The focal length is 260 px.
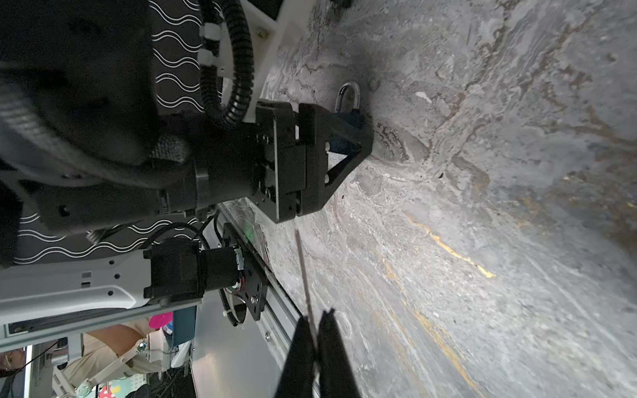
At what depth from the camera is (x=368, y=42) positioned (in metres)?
0.22

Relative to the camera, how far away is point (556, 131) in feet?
0.41

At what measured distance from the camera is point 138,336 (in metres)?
1.15

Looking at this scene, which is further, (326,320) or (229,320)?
(229,320)

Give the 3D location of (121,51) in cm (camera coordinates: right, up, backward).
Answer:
(-5.7, 4.0, -7.2)

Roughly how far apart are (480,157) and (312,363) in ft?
0.46

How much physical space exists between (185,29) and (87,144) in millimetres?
621

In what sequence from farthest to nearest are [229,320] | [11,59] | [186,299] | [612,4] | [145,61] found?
[229,320] > [186,299] > [612,4] > [145,61] > [11,59]

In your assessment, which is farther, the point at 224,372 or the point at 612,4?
the point at 224,372

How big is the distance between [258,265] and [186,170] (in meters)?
0.30

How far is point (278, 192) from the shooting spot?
0.513 ft

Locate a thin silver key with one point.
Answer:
(303, 270)

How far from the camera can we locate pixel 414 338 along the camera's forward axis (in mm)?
195

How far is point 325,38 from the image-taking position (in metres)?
0.27

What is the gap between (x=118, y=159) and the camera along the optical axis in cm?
9.5

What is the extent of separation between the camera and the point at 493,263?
0.15 m

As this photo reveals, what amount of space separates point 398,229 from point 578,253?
99 millimetres

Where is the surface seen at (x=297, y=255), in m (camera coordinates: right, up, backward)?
(-0.026, -0.063, -0.323)
